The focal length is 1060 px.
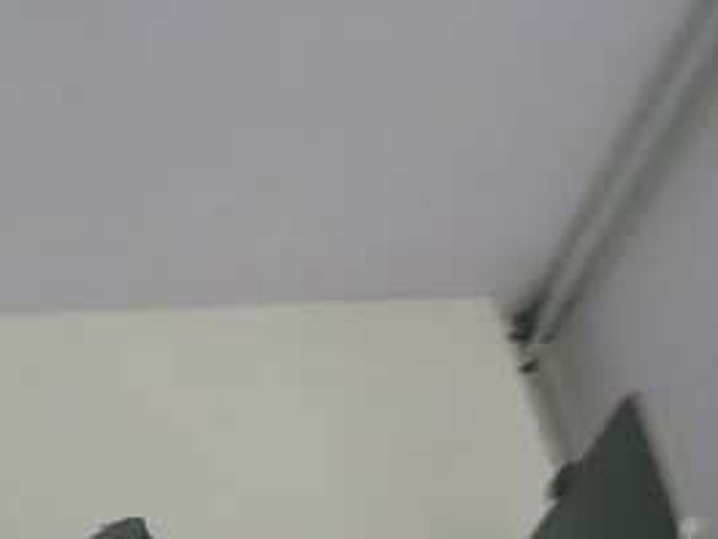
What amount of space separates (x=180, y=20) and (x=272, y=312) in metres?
0.246

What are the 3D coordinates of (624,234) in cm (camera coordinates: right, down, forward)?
(17.9, -2.4, 70.5)

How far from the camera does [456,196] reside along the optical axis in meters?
0.706

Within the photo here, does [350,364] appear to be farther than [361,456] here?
Yes

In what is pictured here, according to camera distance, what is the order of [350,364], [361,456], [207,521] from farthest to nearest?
[350,364] > [361,456] > [207,521]

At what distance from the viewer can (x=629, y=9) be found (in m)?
0.608

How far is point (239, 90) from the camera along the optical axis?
0.599 metres

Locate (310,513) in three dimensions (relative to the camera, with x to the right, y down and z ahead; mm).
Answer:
(-30, 151, 649)

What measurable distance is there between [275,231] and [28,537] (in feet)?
0.779

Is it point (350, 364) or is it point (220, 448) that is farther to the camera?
point (350, 364)

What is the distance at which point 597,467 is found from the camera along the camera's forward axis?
41.8 centimetres

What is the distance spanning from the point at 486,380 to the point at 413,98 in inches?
8.60

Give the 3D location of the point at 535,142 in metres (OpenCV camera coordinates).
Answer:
(0.113, -0.080, 0.681)

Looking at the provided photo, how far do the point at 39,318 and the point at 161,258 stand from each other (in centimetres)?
8.9

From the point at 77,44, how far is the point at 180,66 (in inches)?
2.05

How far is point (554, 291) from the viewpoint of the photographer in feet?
2.536

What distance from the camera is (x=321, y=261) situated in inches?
28.70

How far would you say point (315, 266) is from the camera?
2.395 feet

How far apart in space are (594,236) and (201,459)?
0.991 ft

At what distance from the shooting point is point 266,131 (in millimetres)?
626

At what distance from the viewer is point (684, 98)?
2.085 ft

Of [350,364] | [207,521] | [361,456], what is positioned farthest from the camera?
[350,364]

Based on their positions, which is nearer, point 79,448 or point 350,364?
point 79,448
